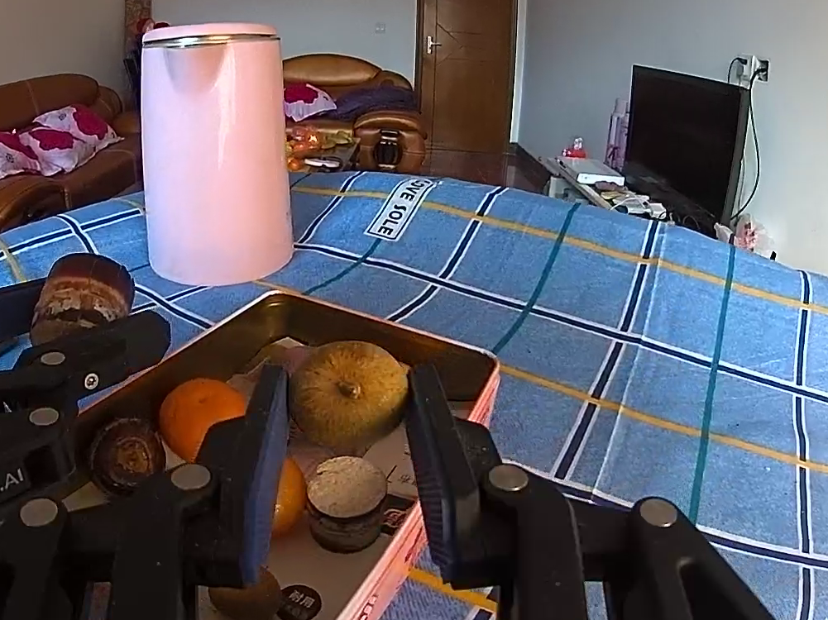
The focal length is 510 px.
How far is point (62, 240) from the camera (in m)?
0.44
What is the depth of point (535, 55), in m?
3.75
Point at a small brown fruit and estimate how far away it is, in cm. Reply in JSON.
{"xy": [347, 393], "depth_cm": 10.6}
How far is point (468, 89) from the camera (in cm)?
423.6
